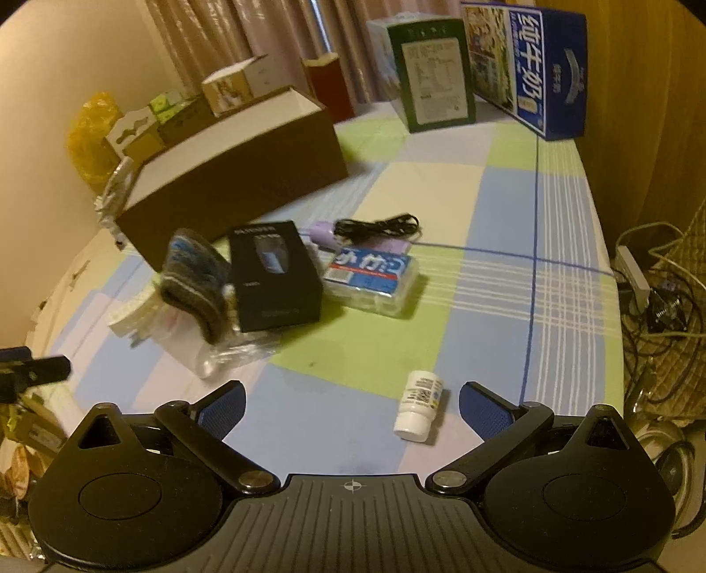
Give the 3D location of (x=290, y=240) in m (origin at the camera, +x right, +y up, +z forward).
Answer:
(-0.066, 0.068, 0.344)

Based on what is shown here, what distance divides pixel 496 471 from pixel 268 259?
0.287 m

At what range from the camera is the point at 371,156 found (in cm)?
50.2

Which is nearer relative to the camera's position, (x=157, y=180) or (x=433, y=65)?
(x=433, y=65)

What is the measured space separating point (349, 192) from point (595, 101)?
558 mm

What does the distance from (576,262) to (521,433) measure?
0.964ft

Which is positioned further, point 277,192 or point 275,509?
point 277,192

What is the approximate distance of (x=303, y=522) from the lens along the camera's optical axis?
0.046 meters

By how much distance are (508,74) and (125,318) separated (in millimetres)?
712

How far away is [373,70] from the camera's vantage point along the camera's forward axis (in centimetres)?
127.5

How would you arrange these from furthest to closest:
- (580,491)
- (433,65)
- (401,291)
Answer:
(433,65) → (401,291) → (580,491)

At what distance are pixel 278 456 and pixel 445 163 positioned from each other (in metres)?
0.431

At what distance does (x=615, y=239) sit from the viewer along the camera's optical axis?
0.630 meters

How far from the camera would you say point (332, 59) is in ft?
1.713

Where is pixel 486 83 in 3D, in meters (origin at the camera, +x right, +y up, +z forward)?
(0.273, 0.449, 0.521)

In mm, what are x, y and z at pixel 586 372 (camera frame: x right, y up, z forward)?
(192, -56, 218)

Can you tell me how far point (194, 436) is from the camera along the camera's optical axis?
0.071 m

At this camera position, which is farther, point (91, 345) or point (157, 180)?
point (157, 180)

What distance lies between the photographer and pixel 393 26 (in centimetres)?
36.6

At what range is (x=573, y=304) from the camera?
0.258 metres

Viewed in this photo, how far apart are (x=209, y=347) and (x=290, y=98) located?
0.519m

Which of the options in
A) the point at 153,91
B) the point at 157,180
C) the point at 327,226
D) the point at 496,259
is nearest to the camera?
the point at 496,259

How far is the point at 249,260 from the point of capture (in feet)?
1.014
